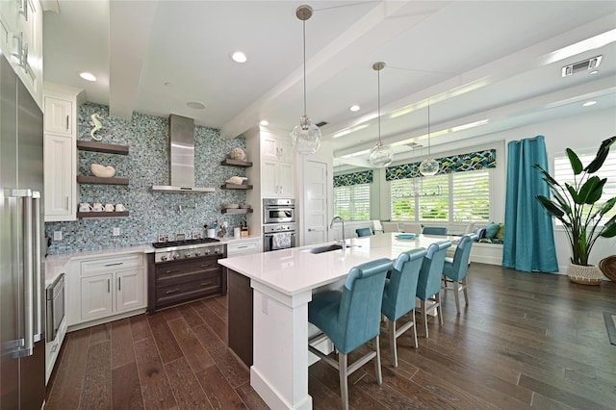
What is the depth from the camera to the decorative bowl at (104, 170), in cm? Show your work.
Edges: (90, 168), (115, 172)
Real span parallel to the image plane ≈ 33.0 cm
Span in the image = √((115 - 90)² + (172 - 168)²) = 25 px
Focal length ≈ 240 px
Distance = focal length × real span / span in the image = 240 × 33.0 / 25 = 316.8 cm
